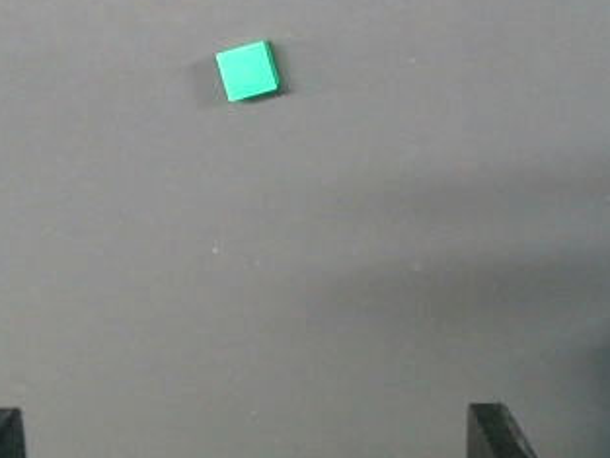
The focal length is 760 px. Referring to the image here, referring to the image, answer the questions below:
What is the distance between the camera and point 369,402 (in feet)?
2.102

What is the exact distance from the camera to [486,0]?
21.35 inches

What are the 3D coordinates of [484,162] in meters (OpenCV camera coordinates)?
(0.137, -0.051, 0.578)

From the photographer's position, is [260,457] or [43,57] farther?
[260,457]

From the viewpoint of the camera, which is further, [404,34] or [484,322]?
[484,322]

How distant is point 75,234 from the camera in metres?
0.603

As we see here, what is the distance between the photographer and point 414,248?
600 millimetres

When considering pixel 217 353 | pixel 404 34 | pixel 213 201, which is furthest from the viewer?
pixel 217 353

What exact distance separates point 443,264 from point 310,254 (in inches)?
4.14

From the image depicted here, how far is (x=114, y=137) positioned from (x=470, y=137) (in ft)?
0.897

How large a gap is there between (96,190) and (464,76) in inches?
11.69

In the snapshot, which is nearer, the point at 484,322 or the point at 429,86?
the point at 429,86

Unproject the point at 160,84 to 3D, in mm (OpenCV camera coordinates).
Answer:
(-109, -110, 566)

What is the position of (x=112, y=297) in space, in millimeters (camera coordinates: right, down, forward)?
(-157, 55, 618)

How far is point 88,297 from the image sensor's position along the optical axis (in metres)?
0.619

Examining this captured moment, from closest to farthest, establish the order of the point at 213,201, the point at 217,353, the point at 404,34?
the point at 404,34, the point at 213,201, the point at 217,353

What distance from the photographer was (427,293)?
2.005 ft

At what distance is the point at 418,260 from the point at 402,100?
5.03 inches

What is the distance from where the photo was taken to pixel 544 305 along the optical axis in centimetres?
61.2

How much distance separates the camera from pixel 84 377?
640 mm

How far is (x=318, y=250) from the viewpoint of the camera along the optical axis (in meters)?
0.602

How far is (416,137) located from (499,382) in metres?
0.218

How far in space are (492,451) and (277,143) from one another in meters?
0.459
